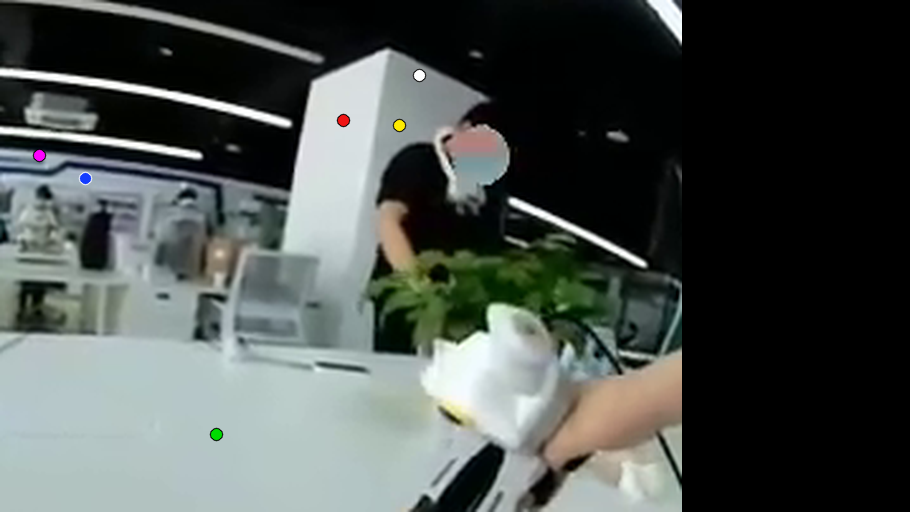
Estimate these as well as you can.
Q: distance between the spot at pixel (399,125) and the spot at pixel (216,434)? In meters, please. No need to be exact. 2.8 m.
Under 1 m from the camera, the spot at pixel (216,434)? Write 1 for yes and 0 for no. 1
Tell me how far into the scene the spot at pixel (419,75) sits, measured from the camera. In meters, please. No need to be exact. 3.2 m.
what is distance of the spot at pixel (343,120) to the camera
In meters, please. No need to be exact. 3.4 m.
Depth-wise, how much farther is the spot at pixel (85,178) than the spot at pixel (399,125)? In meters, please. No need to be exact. 1.6 m.
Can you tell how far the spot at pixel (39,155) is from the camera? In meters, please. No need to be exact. 4.7 m.
